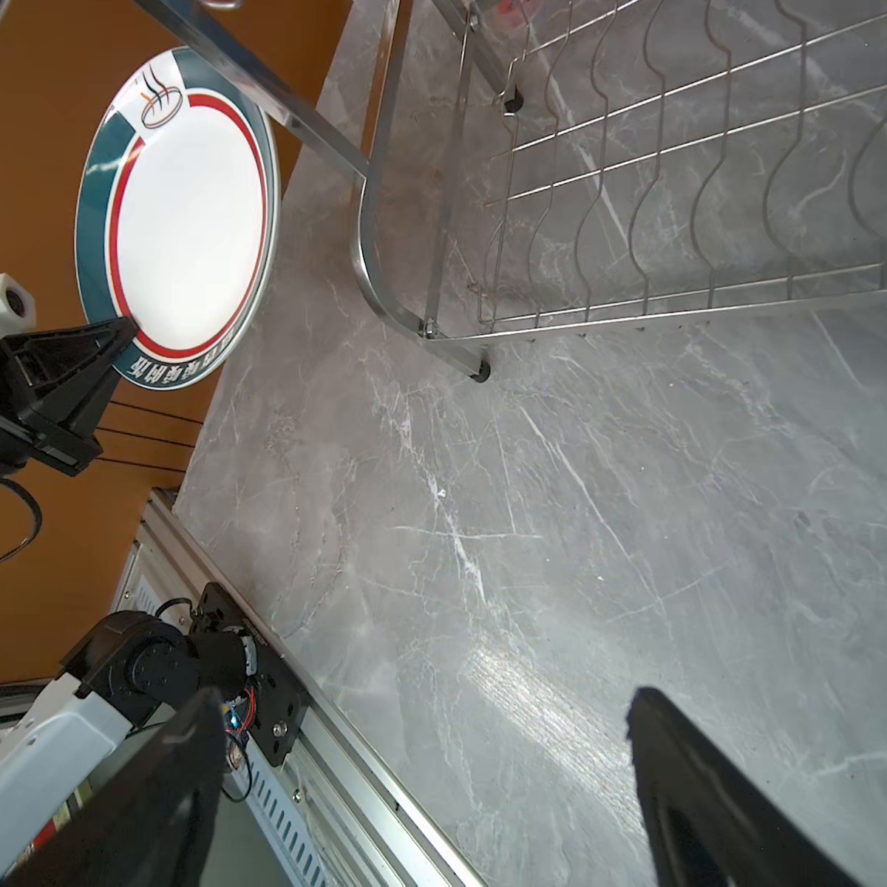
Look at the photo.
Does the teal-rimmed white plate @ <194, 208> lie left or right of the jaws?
I'd say left.
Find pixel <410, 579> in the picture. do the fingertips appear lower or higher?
The fingertips are lower in the picture.
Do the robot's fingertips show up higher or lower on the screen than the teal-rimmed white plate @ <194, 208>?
The robot's fingertips are lower in the photo.
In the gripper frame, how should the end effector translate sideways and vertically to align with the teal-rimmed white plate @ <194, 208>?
Shift 0.150 m left and 0.061 m up.
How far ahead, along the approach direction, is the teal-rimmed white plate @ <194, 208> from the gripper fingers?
Close to 0.298 m.
